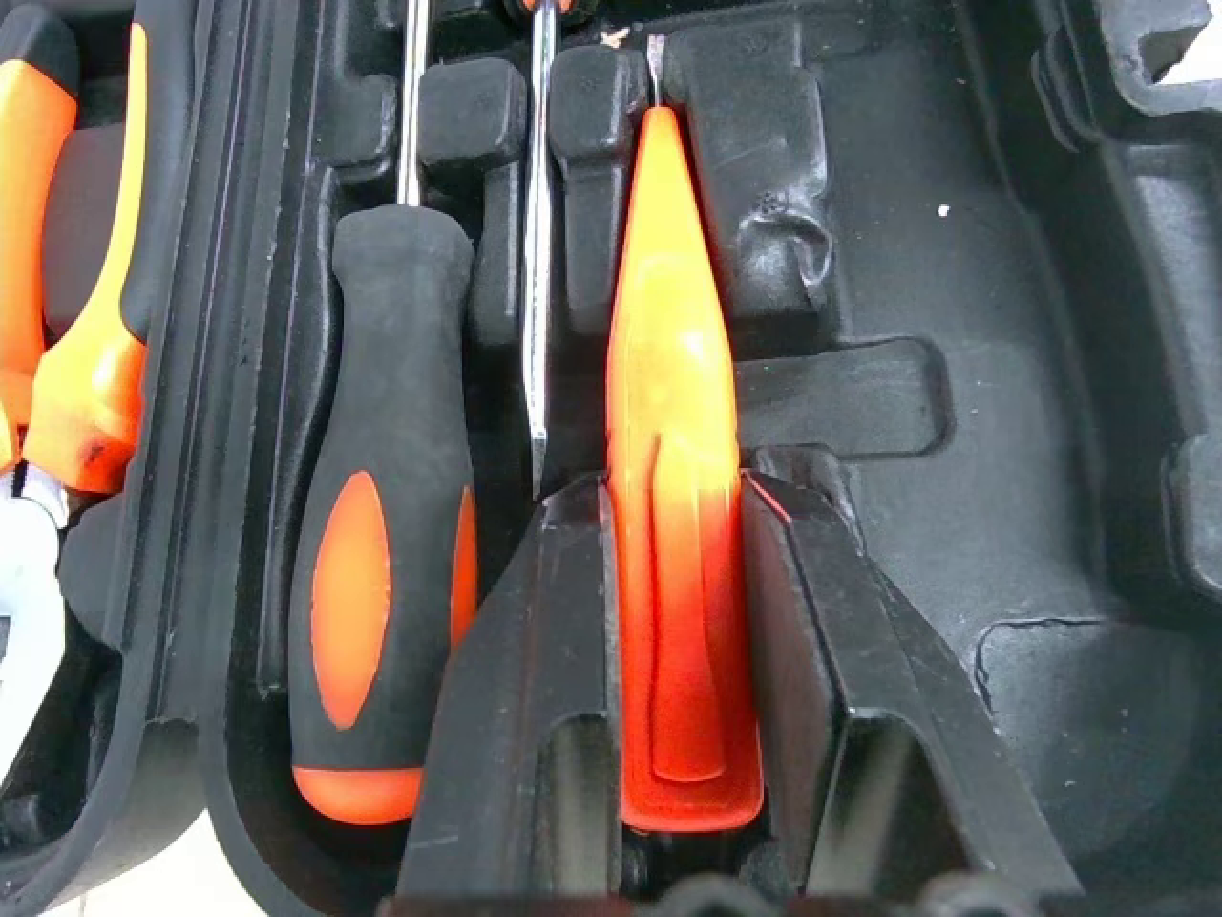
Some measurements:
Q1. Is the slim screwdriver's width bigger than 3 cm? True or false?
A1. false

